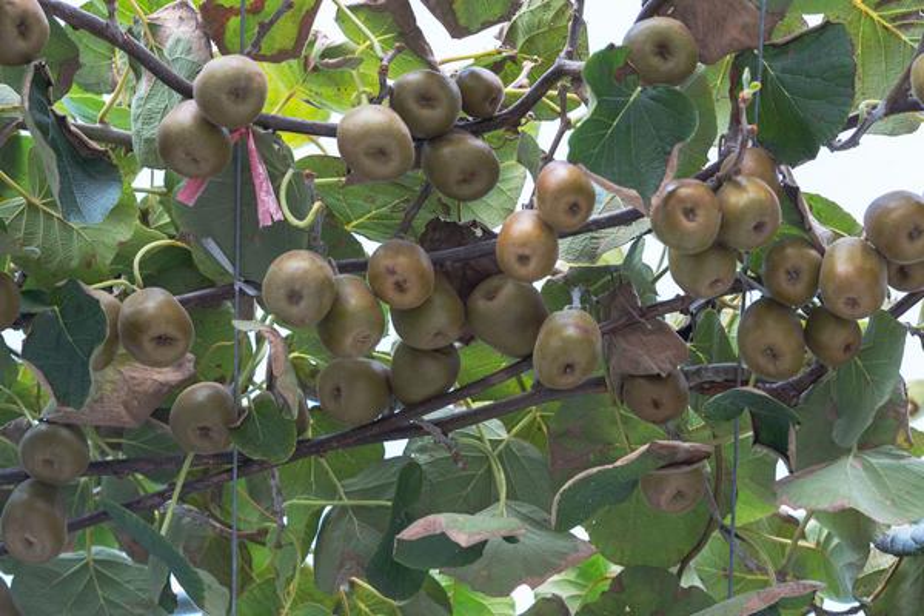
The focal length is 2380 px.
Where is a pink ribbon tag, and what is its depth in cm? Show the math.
Location: (256, 176)
Edge pixels: (188, 179), (271, 187)
Apparent size = sqrt((271 - 188)^2 + (187 - 179)^2) = 83 px
Actual size ≈ 5.6 cm
Depth = focal length * actual size / apparent size = 2380 * 5.6 / 83 = 160.6 cm
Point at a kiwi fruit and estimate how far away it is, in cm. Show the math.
Location: (505, 314)
Edge pixels: (478, 285), (533, 345)
Apparent size = sqrt((533 - 478)^2 + (345 - 285)^2) = 81 px
Actual size ≈ 5.5 cm
Depth = focal length * actual size / apparent size = 2380 * 5.5 / 81 = 161.6 cm
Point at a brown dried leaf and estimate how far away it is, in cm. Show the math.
Location: (127, 393)
Edge pixels: (48, 418), (194, 365)
Apparent size = sqrt((194 - 48)^2 + (418 - 365)^2) = 155 px
Actual size ≈ 11.0 cm
Depth = focal length * actual size / apparent size = 2380 * 11.0 / 155 = 168.9 cm
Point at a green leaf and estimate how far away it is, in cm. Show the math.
Location: (618, 479)
Edge pixels: (552, 513), (709, 447)
Apparent size = sqrt((709 - 552)^2 + (513 - 447)^2) = 170 px
Actual size ≈ 11.2 cm
Depth = focal length * actual size / apparent size = 2380 * 11.2 / 170 = 156.8 cm
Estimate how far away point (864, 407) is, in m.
1.618
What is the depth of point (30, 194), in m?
1.749
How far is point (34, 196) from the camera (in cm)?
174.6
